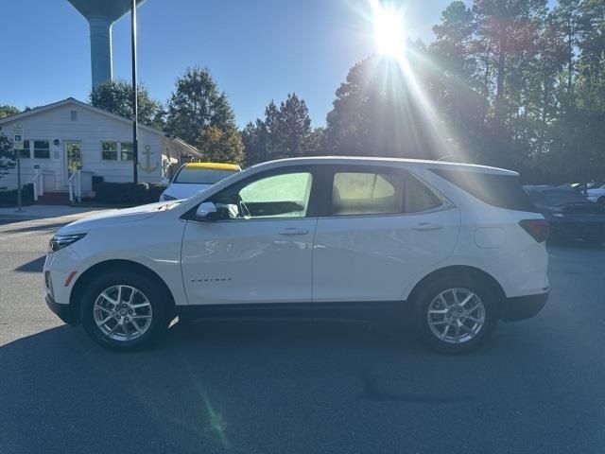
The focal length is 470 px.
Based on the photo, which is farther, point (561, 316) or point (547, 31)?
point (547, 31)

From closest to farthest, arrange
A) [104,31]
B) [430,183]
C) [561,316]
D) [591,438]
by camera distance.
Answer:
1. [591,438]
2. [430,183]
3. [561,316]
4. [104,31]

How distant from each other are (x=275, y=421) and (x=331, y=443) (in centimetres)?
43

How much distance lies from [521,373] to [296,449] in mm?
2175

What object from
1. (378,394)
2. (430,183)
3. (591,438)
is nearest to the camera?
(591,438)

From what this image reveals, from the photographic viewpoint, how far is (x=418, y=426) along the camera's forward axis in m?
3.12

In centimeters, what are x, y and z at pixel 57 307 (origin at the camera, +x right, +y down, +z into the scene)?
(-220, 72, 420)

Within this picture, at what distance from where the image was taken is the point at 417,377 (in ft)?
12.6

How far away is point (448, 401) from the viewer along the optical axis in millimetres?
3455

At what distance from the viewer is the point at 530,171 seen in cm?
2097

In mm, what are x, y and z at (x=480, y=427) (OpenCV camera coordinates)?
(1186, 1331, 3113)

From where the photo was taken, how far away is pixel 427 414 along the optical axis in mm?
3262

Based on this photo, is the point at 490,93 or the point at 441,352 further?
the point at 490,93

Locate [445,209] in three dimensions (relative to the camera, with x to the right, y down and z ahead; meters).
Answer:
(1.28, -0.16, 4.17)

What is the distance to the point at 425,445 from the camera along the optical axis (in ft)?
9.53

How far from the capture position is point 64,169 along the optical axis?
23.9 m

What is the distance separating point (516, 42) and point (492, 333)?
29.6 metres

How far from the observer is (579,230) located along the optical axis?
10828 millimetres

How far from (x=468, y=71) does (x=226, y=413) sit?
3171 cm

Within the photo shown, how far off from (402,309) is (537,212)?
5.27 feet

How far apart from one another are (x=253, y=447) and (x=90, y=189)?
22.2m

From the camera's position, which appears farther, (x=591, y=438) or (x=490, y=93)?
(x=490, y=93)

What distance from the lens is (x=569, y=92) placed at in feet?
54.1
